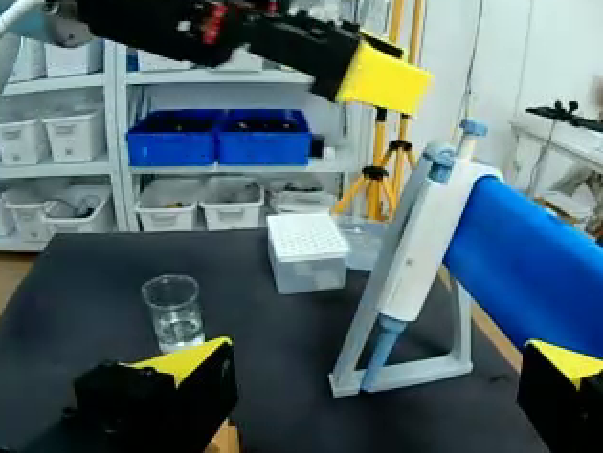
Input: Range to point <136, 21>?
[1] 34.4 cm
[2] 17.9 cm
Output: 2
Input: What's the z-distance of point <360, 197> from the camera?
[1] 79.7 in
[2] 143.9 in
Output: 1
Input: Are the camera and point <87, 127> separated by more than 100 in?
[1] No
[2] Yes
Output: 1
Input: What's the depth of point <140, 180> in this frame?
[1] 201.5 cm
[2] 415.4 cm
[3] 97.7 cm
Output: 1
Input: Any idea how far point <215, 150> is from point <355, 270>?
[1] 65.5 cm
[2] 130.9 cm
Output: 2
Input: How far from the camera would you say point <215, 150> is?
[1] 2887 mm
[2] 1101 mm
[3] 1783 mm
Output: 3
